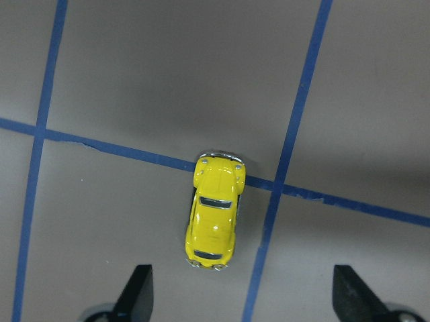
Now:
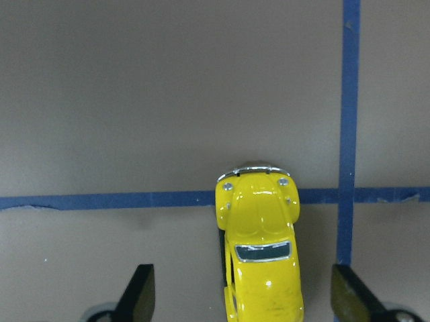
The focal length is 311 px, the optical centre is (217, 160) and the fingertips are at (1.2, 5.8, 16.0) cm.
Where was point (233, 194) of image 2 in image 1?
[206, 167]
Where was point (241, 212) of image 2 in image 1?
[208, 178]
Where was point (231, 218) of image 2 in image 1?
[202, 180]
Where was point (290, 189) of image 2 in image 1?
[241, 172]
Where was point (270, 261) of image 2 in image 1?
[217, 208]
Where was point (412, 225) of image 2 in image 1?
[316, 216]
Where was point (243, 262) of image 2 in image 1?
[201, 205]
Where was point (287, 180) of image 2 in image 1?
[241, 166]
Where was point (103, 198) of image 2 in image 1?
[128, 150]
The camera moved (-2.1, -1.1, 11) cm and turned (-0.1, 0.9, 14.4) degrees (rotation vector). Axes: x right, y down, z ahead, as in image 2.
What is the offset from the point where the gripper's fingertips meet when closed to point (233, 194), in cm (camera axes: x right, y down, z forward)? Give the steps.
In image 1: (206, 167)
Lens distortion: small
Without the rotation = (206, 167) rotated by (0.1, -0.9, -14.4) degrees = (203, 170)
Shift in x = 203 - 233 = -30 px
Pixels from centre = 203 - 217 = -14 px
Depth = (focal length * move right - pixels from centre * move ahead) / shift = (311 * (-2.1) - (-14) * 11) / (-30) = (-653.1 - (-154)) / (-30) = -499.1 / (-30) = 16.6 cm
Right of the camera = (x - centre x) * depth / focal length = (233 - 217) * 16.6 / 311 = 0.9 cm
Down from the camera = (y - centre y) * depth / focal length = (194 - 160) * 16.6 / 311 = 1.8 cm
From the fingertips = (right, down, depth) - fingertips = (0.9, 1.8, 16.6) - (1.2, 5.8, 16.0) = (-0.3, -4.0, 0.6) cm
If I closed now, would that point be between the fingertips? no
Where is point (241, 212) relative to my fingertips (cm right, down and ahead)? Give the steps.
In image 1: (208, 178)
Lens distortion: small
Without the rotation = (208, 178) rotated by (0.1, -0.9, -14.4) degrees = (208, 180)
Shift in x = 208 - 241 = -33 px
Pixels from centre = 208 - 217 = -9 px
Depth = (focal length * move right - pixels from centre * move ahead) / shift = (311 * (-2.1) - (-9) * 11) / (-33) = (-653.1 - (-99)) / (-33) = -554.1 / (-33) = 16.8 cm
Right of the camera = (x - centre x) * depth / focal length = (241 - 217) * 16.8 / 311 = 1.3 cm
Down from the camera = (y - centre y) * depth / focal length = (212 - 160) * 16.8 / 311 = 2.8 cm
From the fingertips = (right, down, depth) - fingertips = (1.3, 2.8, 16.8) - (1.2, 5.8, 16.0) = (0.1, -3.0, 0.8) cm
If I closed now, would that point be between the fingertips? no
